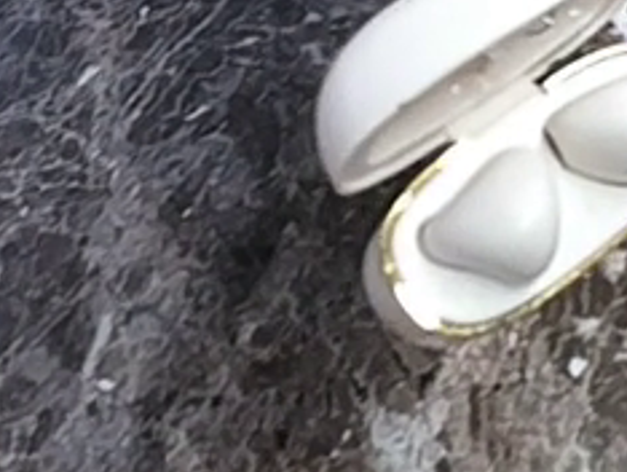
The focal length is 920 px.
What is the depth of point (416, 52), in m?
0.10
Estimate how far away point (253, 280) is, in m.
0.22
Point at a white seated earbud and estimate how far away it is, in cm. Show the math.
Position in the image: (497, 231)
Opposite edges: (463, 269), (554, 178)
Apparent size = √((554 − 463)² + (269 − 178)²) = 129 px
Real size ≈ 1.6 cm
Distance from the camera = focal length × real size ÷ apparent size = 920 × 1.6 ÷ 129 = 11.4 cm
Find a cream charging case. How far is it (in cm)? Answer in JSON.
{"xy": [550, 167], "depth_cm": 11.9}
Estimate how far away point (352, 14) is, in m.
0.28
